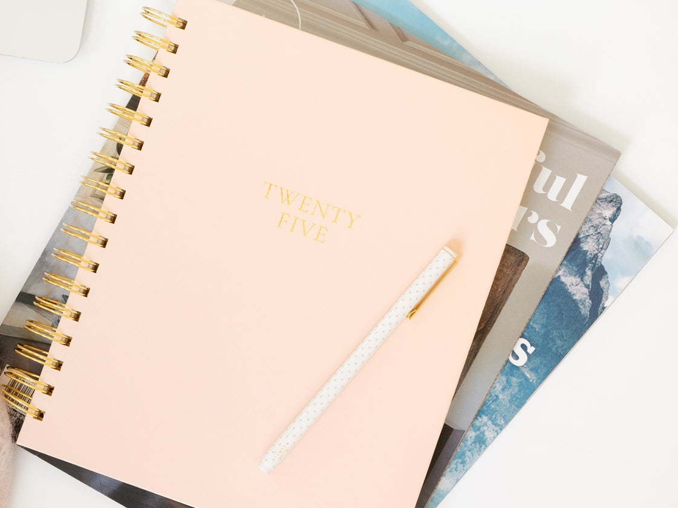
Query: What's the z-distance of the white pen with gold dots from the camera? Report lengths in centimeters. Just the number.
Result: 48.4
Query: longest dimension the gold pen clip
Report lengths in centimeters. Just the number.
Result: 3.8
Query: Let me know the depth of the gold pen clip. Report lengths in centimeters. Just the number.
Result: 48.4
